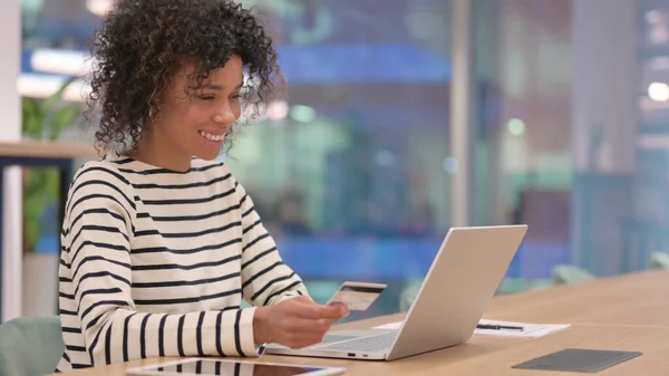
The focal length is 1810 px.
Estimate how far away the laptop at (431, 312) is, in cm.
270.6
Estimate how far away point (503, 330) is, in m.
3.054
